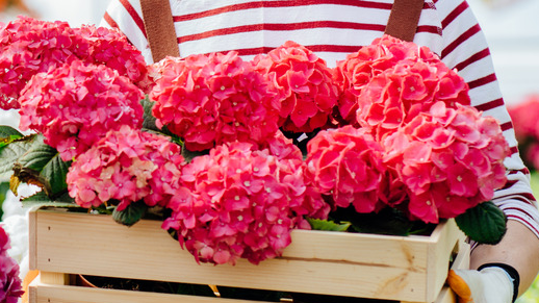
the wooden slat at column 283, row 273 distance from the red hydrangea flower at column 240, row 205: 9.6 cm.
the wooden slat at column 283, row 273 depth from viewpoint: 119.1 cm.
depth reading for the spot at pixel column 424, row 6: 151.1 cm.
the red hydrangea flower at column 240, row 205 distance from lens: 113.5 cm.
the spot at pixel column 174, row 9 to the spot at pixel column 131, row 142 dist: 46.6 cm.
